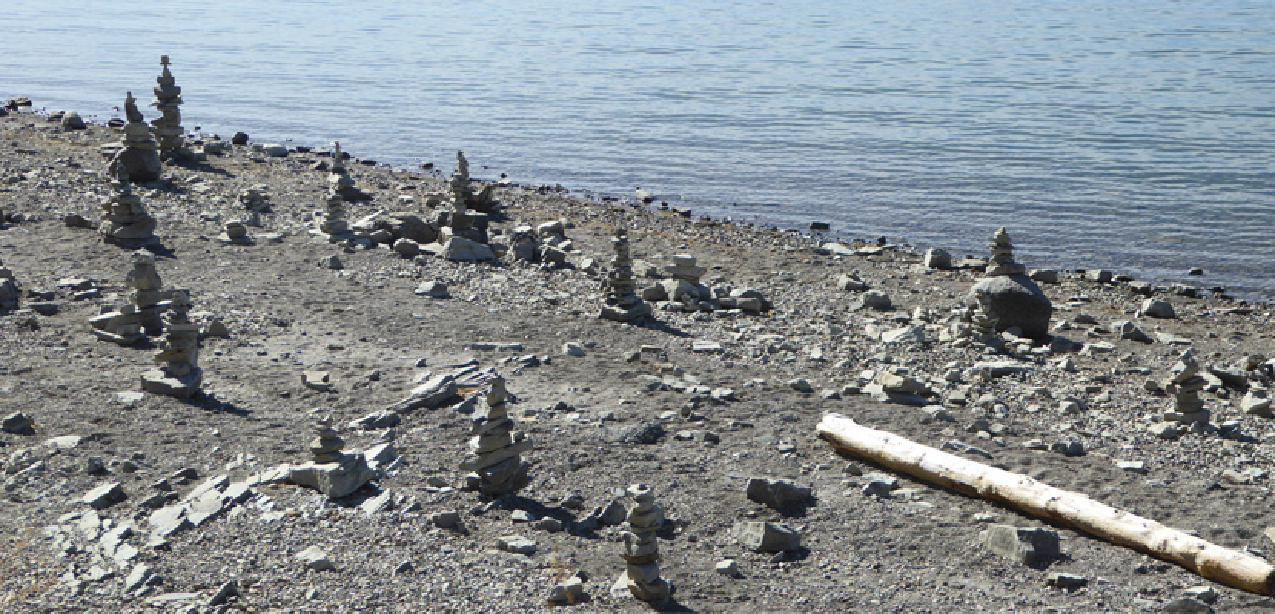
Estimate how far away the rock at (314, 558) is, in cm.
927.0
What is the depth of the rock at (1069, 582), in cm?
942.2
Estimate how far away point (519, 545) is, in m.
9.648
